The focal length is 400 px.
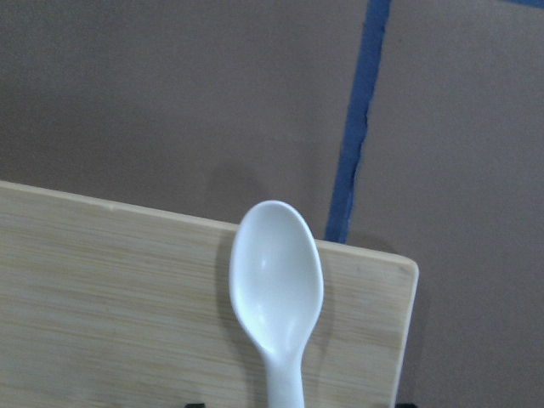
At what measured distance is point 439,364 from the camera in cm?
16.7

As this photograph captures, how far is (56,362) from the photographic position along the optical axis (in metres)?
0.145

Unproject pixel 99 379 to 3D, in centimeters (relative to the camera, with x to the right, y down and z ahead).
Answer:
(-6.4, 6.4, 14.5)

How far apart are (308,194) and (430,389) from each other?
0.097 m

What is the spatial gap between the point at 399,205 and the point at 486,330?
65 mm

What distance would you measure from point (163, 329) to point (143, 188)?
0.190ft

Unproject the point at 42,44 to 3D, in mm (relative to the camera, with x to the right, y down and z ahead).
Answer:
(-97, -68, 165)

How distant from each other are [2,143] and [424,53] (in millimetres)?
182

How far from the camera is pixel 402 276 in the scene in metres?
0.150

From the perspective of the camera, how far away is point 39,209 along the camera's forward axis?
0.146 metres

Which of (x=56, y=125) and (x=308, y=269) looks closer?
(x=308, y=269)

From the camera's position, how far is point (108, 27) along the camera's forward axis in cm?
16.6

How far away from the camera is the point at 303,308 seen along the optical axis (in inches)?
5.50

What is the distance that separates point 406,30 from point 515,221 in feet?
0.311

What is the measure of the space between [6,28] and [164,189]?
3.74 inches

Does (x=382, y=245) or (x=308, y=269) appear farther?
(x=382, y=245)

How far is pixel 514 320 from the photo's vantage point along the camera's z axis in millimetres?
168

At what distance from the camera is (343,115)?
16.8 centimetres

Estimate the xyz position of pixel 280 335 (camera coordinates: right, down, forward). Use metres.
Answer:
(0.003, 0.045, 0.138)

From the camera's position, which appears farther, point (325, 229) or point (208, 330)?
point (325, 229)

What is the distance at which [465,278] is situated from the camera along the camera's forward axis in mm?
168
